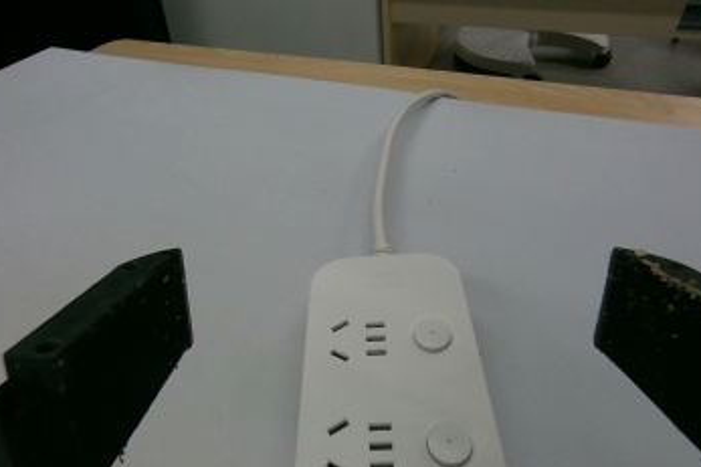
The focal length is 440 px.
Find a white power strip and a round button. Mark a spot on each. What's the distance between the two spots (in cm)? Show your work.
White power strip: at (396, 427), depth ≈ 14.6 cm
Round button: at (447, 439), depth ≈ 14.0 cm
Offset in the image plane ≈ 1.6 cm
Depth offset = 14.6 − 14.0 = 0.6 cm
Straight-line distance = √(offset in the image plane² + depth offset²) = √(1.6² + 0.6²) = 1.7 cm
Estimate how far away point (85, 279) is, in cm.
25.6
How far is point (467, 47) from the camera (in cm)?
148.1
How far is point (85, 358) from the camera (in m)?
0.06
